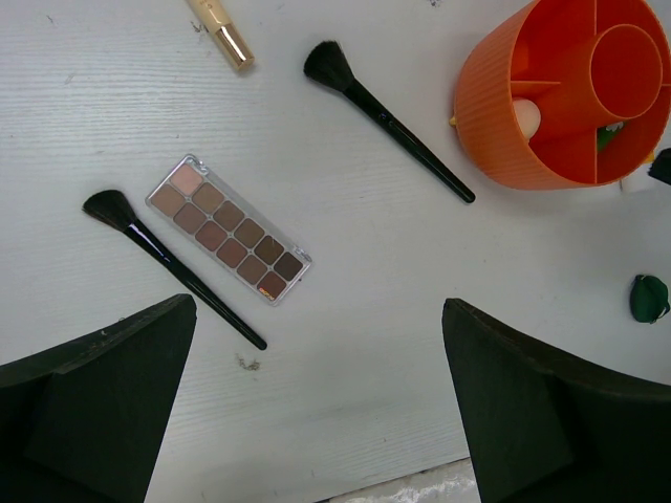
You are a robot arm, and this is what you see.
**In standard image coordinates, is the x value of the eyeshadow palette less than half the image width?
a) no b) yes**
b

**For 'the gripper does not have the eyeshadow palette on its ___ side' to be accurate in the camera view, which word goes in the blank, left or right?
a) left b) right**
b

